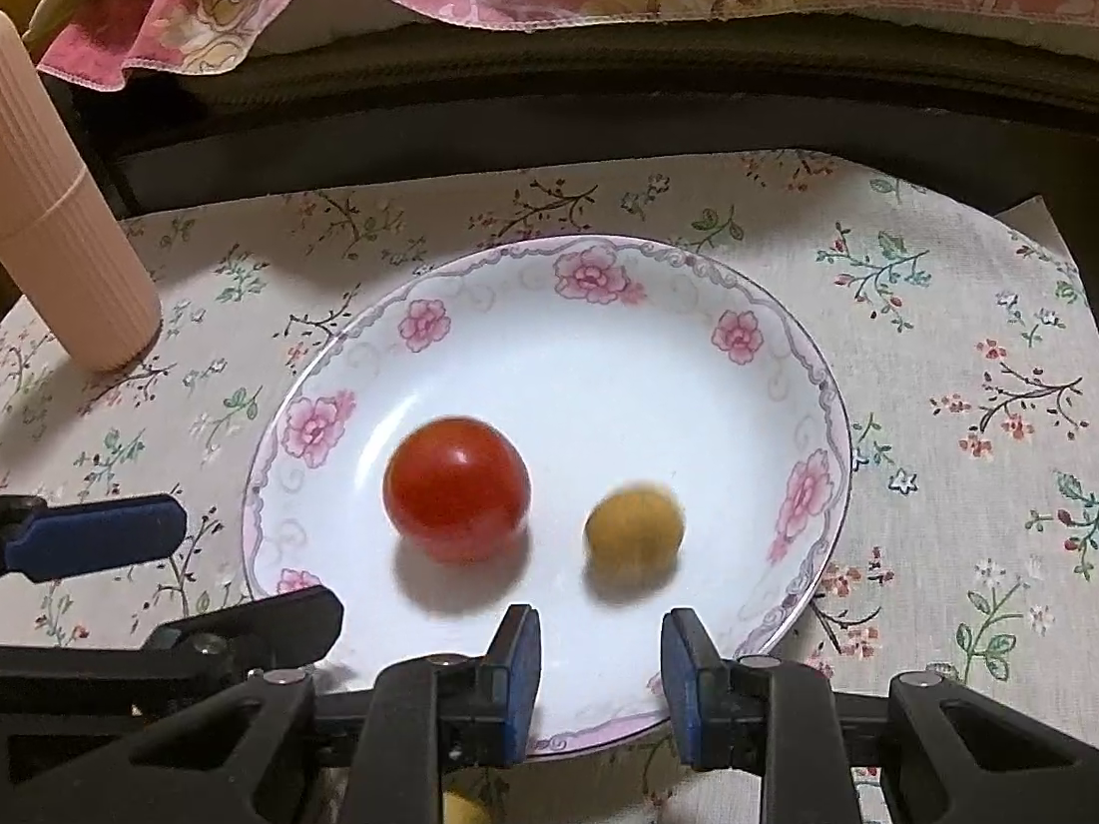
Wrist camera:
1. Horizontally in the photo, is the path from the tall ribbed pink cylinder to the larger tomato at pixel x=454, y=486 to the right or to the left?
right
2. Determine whether the larger tomato at pixel x=454, y=486 is down or up from the white flowered plate at pixel x=621, y=361 in the image.
down
3. Which way must the tall ribbed pink cylinder move to reach the white flowered plate at pixel x=621, y=361, left or right?
right
4. In the robot's view, is the larger tomato at pixel x=454, y=486 narrower than 2cm? Reply YES or NO.
NO
5. In the wrist camera image, which vertical direction is the white flowered plate at pixel x=621, y=361 from the tall ribbed pink cylinder? Reply with down or up.
down
